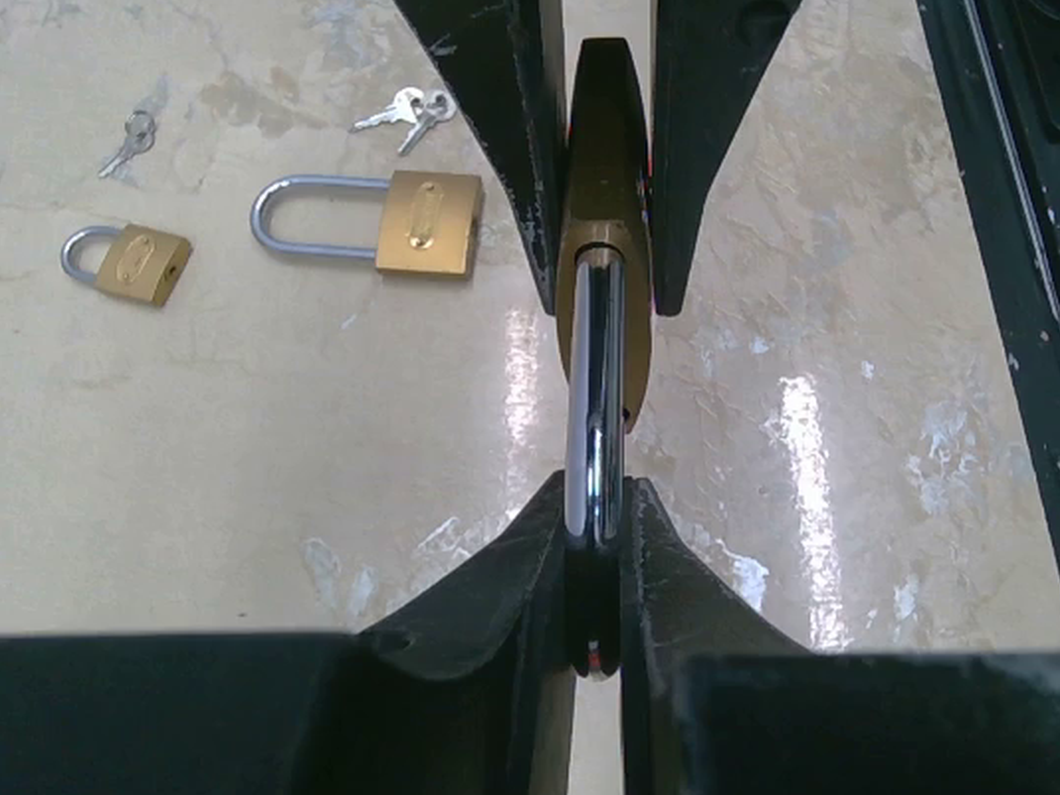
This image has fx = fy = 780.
* **the padlock at pixel (145, 260) est. width:** 3.8 cm
